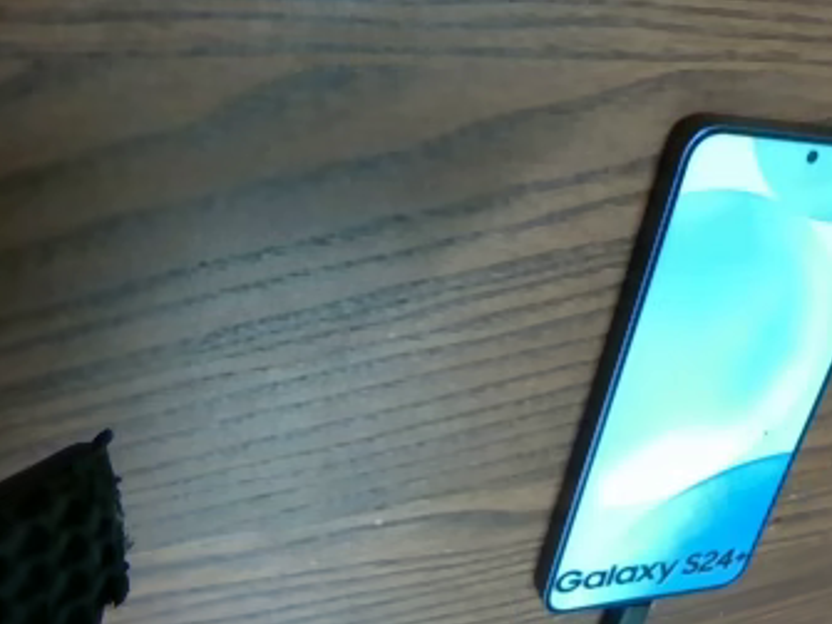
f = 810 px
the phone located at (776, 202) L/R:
right
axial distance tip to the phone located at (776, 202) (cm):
11
